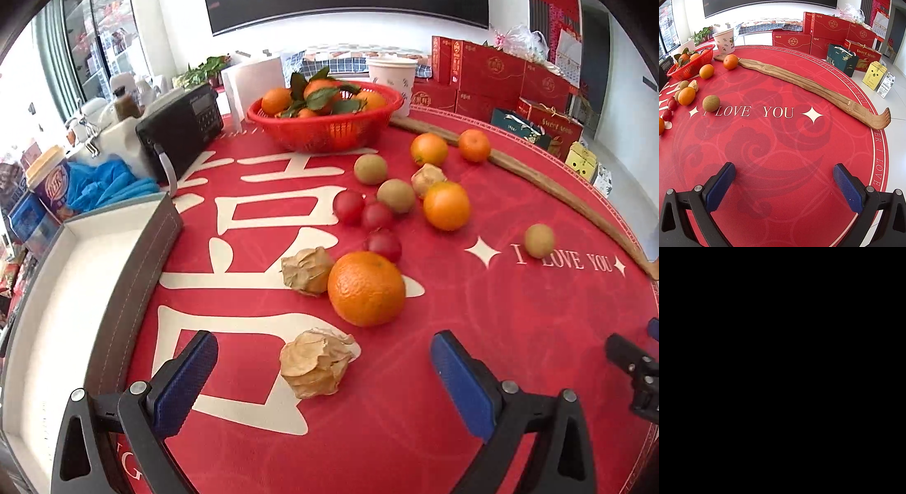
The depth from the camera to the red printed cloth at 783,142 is 125 millimeters.
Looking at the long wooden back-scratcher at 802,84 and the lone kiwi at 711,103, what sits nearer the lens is the lone kiwi.
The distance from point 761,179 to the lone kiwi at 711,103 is 118 millimeters.
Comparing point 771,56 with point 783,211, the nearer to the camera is point 783,211.
